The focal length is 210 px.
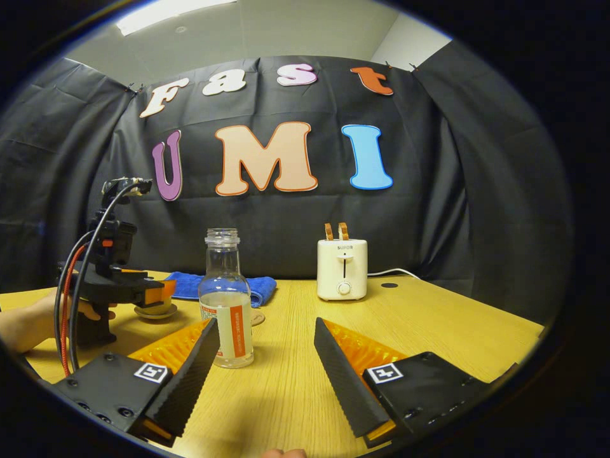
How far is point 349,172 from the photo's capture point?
0.675 metres

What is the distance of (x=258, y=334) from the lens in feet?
0.976

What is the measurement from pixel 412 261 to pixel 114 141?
1603 mm

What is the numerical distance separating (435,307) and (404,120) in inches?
30.89

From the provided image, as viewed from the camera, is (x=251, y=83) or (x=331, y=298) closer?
(x=331, y=298)

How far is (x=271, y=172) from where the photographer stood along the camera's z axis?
0.666 metres

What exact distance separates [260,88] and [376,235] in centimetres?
85.5

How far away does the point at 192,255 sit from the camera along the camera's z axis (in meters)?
0.697

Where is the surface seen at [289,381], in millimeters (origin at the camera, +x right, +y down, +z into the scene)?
(-8, 195, 167)

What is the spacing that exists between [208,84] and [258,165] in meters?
0.658

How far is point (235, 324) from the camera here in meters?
0.187

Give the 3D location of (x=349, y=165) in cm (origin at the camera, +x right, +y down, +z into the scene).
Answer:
(16.5, -25.1, 67.6)

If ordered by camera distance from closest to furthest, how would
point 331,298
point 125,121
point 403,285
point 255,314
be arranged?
point 255,314
point 331,298
point 403,285
point 125,121

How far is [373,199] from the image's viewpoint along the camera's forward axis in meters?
0.673

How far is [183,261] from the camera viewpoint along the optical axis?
2.300 feet

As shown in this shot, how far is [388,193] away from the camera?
2.193ft

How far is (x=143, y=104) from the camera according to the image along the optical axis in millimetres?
682

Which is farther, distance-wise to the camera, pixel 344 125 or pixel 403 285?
pixel 344 125

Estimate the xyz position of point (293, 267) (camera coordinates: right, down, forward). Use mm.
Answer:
(-40, 155, 708)

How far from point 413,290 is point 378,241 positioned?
9.43 inches

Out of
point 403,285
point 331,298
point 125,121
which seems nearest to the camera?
point 331,298

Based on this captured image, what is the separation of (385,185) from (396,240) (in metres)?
0.224
